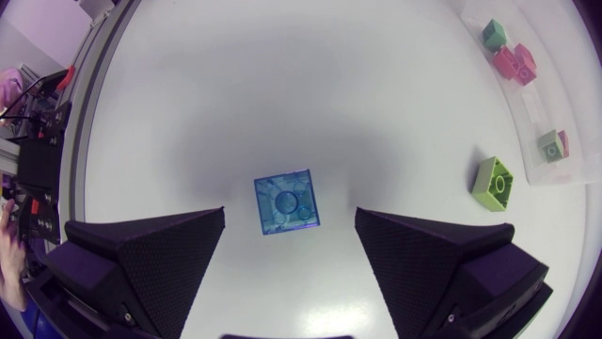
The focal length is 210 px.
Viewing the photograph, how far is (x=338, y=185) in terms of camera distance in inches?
5.36

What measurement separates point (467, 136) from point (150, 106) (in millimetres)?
283

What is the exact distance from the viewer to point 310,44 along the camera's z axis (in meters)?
0.163

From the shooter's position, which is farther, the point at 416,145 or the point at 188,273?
the point at 416,145

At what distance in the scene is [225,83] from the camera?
16.1 cm

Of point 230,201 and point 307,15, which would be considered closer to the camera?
point 230,201

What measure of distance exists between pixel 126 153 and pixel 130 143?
0.010 metres

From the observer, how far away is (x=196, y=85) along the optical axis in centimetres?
16.3

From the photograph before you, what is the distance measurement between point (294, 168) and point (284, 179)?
0.023 meters

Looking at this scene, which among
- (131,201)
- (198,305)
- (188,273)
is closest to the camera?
(188,273)

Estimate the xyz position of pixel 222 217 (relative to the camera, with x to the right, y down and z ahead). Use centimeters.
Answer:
(-3.6, 3.1, 10.4)

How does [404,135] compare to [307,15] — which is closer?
[404,135]

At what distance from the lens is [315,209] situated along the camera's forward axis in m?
0.114

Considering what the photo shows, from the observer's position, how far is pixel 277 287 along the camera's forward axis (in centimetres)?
12.4

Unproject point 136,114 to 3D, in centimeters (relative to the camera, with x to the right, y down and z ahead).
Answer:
(-15.1, -4.3, 16.4)

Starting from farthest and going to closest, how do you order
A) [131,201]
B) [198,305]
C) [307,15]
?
[307,15], [131,201], [198,305]

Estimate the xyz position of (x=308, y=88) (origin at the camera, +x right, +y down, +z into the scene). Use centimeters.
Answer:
(1.2, -5.3, 15.4)

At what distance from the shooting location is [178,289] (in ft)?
0.188

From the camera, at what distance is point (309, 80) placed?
15.5cm

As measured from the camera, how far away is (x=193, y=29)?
7.19 inches

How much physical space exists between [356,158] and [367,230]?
0.189ft

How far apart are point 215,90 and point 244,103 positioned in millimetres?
29

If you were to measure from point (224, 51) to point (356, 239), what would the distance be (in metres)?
0.186
